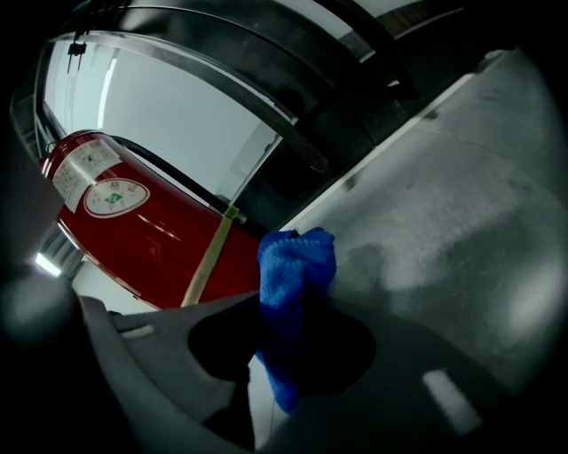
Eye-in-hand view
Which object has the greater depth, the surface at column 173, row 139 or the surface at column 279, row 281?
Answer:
the surface at column 173, row 139
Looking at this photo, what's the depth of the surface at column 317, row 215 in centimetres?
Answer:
roughly 29.7 centimeters
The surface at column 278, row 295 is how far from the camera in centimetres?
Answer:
roughly 8.3 centimeters
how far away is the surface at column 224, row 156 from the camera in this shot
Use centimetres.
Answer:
roughly 29.6 centimeters
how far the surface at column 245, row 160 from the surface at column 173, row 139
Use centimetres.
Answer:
roughly 21.4 centimeters
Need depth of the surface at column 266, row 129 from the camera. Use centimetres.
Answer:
roughly 25.7 centimeters
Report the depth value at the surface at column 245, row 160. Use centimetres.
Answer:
roughly 30.4 centimeters
